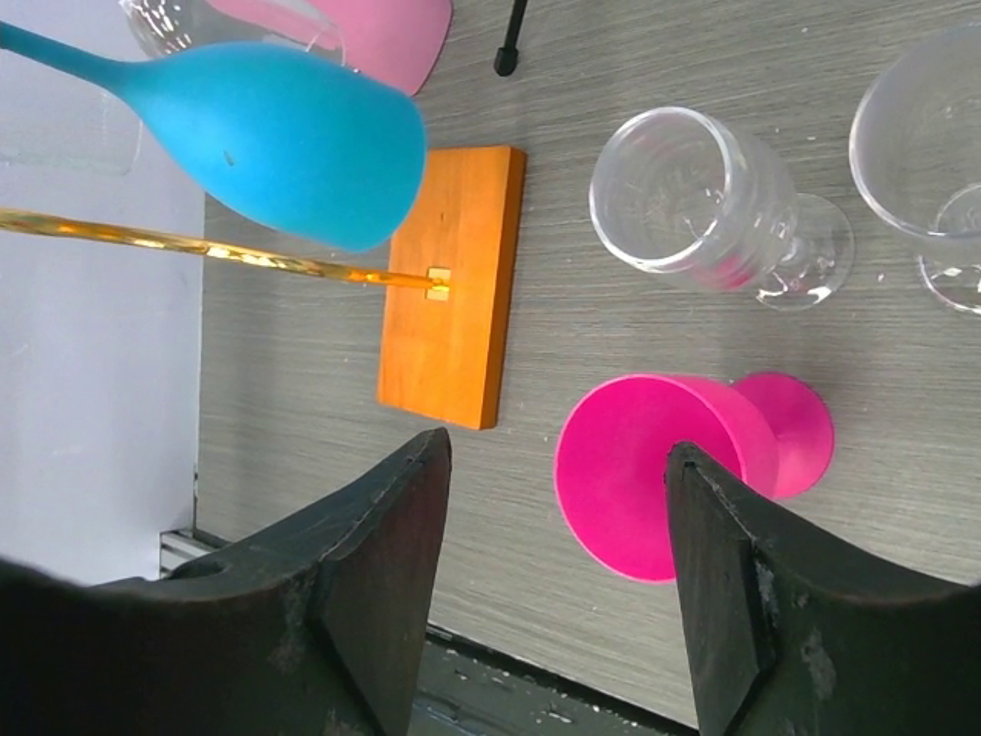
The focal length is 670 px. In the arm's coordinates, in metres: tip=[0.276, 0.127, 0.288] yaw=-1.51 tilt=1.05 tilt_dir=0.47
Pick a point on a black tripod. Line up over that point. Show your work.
Black tripod: at (508, 54)
Spot straight below the gripper: (747, 424)
Error right in the picture ≈ -0.227 m
Error up in the picture ≈ 0.265 m
Picture right, in the arm's axes = (cos(yaw), sin(yaw)) = (cos(-1.51), sin(-1.51)) = (0.061, -0.998)
Picture up, in the arm's axes = (-sin(yaw), cos(yaw)) = (0.998, 0.061)
Move = error right * picture right + error up * picture up = -0.227 * (0.061, -0.998) + 0.265 * (0.998, 0.061) = (0.251, 0.243) m
New position = tip + move = (0.276, 0.127) + (0.251, 0.243) = (0.527, 0.370) m
Distance to move = sqrt(0.251^2 + 0.243^2) = 0.349 m
Lined up before moving (within 0.02 m)? 0.349 >= 0.02, so no
